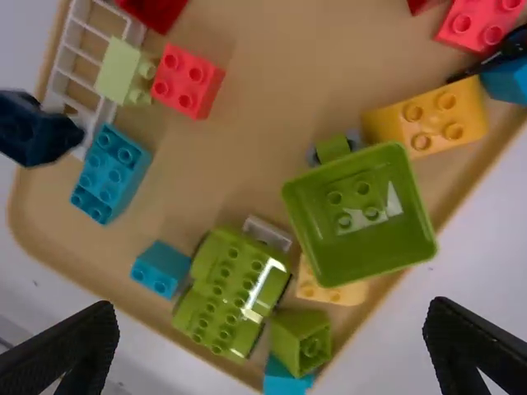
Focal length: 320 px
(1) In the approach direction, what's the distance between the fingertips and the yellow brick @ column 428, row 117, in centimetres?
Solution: 10.1
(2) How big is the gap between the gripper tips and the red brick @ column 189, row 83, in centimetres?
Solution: 14.5
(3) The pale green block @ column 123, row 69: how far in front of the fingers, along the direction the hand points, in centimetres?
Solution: 12.4
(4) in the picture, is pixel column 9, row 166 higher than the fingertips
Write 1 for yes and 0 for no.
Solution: 1
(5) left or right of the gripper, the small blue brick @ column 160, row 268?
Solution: left
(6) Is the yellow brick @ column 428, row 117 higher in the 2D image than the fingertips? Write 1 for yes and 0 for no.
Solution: 1
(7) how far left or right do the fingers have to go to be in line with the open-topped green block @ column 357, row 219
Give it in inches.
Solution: 1.9 to the right
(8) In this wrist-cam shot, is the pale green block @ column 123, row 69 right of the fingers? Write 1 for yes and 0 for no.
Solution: 0
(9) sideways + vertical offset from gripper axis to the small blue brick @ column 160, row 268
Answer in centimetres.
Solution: 7.5 to the left, 6.3 down
